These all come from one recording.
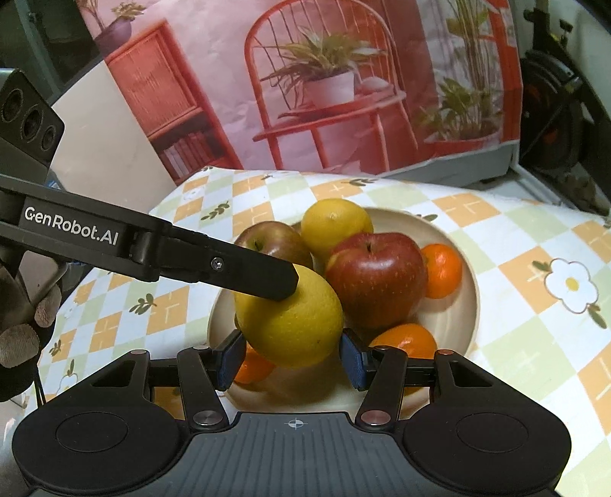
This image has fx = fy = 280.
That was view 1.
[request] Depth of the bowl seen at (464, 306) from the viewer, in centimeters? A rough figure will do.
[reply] 16 cm.
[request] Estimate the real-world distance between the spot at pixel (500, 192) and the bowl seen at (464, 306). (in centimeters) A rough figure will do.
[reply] 106 cm.
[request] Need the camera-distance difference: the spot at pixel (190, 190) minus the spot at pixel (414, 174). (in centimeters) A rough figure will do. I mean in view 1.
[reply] -34 cm.
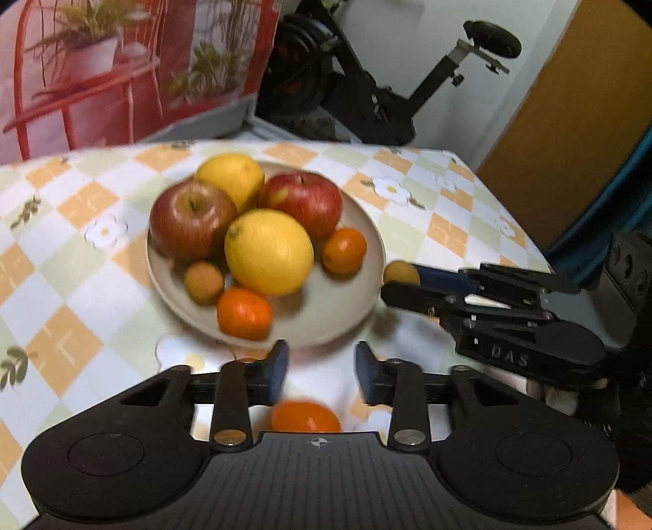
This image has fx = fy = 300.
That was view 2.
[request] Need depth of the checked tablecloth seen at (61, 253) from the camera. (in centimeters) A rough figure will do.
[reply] 19 cm.
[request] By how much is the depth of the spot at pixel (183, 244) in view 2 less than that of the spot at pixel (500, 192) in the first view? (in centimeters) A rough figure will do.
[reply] 69 cm.
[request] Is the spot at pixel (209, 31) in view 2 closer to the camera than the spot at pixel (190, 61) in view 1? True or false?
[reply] False.
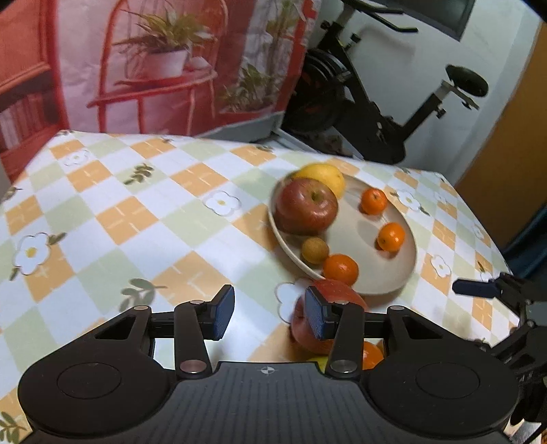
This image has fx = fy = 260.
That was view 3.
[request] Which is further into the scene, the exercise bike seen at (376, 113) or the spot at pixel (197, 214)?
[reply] The exercise bike seen at (376, 113).
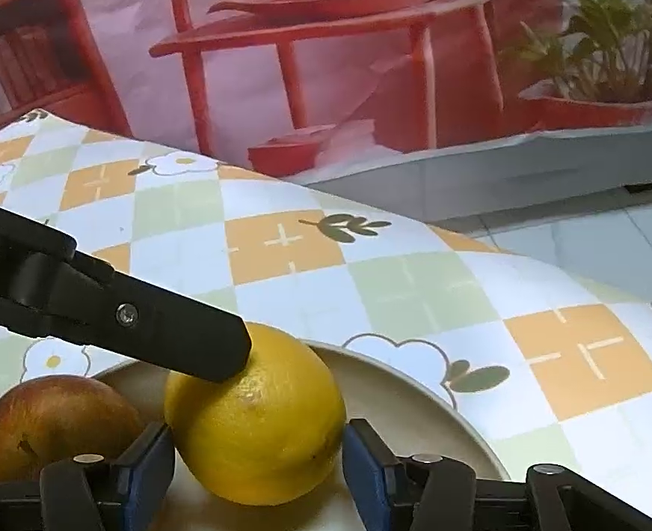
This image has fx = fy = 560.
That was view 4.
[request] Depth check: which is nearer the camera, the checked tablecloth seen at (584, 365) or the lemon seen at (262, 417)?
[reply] The lemon.
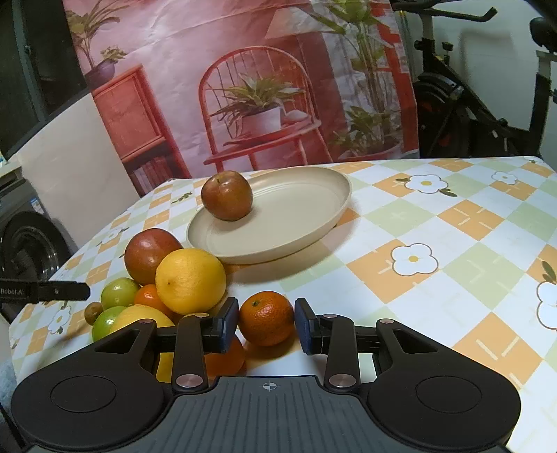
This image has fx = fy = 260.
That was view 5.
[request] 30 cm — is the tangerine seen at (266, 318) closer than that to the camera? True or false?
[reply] True.
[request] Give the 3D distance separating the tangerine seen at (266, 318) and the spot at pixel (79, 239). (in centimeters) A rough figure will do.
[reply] 146 cm.
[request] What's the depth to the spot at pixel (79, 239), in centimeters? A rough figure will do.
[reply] 117 cm.
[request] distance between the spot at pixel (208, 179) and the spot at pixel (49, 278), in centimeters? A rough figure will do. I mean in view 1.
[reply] 46 cm.
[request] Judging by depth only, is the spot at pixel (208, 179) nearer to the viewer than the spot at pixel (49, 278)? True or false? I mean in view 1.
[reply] False.
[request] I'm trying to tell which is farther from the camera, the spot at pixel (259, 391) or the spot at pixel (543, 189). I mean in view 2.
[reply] The spot at pixel (543, 189).
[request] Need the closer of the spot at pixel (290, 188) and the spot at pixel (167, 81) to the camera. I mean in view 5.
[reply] The spot at pixel (290, 188).
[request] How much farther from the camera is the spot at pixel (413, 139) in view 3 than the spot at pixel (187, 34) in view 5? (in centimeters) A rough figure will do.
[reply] 58 cm.
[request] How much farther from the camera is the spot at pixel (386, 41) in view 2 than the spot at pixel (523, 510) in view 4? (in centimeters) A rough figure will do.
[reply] 93 cm.
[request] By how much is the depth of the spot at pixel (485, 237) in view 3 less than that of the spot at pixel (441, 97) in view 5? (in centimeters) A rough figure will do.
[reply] 41 cm.
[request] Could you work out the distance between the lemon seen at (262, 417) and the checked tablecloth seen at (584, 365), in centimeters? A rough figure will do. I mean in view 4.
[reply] 14 cm.
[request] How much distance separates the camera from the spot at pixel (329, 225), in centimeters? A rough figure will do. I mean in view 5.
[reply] 23 cm.
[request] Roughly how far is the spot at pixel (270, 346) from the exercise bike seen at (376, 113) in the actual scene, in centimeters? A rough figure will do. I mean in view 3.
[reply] 105 cm.
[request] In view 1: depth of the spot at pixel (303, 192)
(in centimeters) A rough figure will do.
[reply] 36 cm.
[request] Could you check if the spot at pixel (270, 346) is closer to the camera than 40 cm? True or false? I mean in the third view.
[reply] True.
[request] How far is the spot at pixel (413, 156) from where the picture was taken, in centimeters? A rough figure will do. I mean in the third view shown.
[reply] 126 cm.
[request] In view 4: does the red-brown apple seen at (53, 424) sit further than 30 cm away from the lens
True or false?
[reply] False.
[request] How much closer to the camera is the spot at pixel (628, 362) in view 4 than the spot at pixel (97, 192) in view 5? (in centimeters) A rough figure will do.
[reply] 87 cm.
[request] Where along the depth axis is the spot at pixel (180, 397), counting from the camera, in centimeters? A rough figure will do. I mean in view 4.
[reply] 13 cm.
